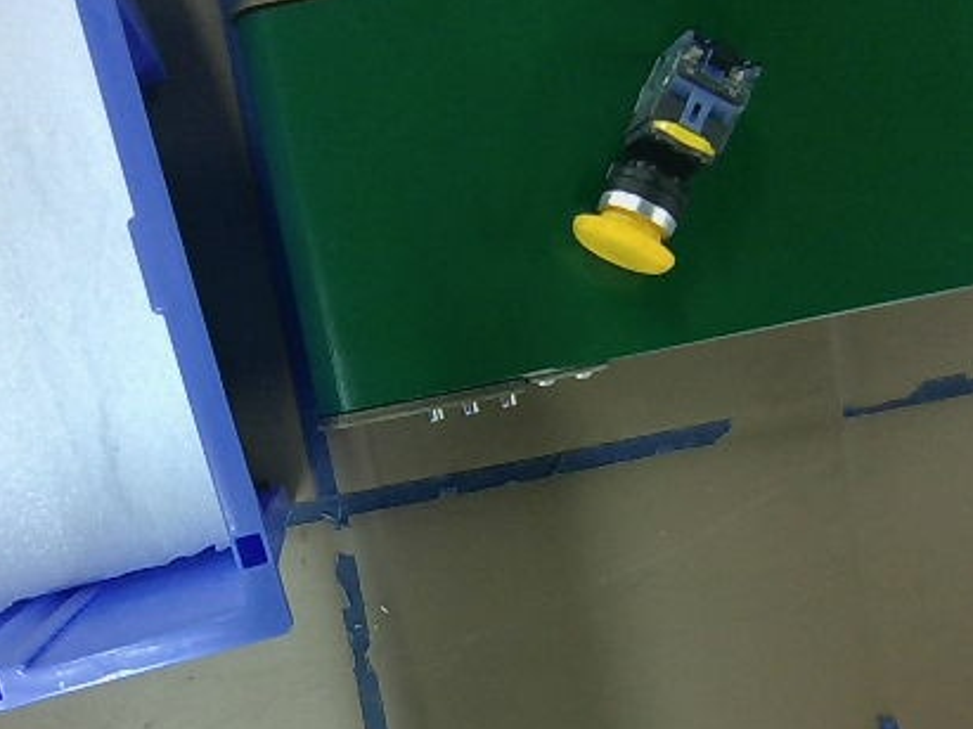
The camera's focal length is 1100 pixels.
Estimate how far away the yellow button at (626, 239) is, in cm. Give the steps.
True size ≈ 3.8 cm
Opposite edges: (580, 216), (673, 262)
Apparent size = √((673 - 580)² + (262 - 216)²) = 104 px
Depth = focal length × true size / apparent size = 1100 × 3.8 / 104 = 40.2 cm
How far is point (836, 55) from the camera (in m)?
0.410
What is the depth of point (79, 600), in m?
0.446
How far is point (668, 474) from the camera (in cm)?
50.1
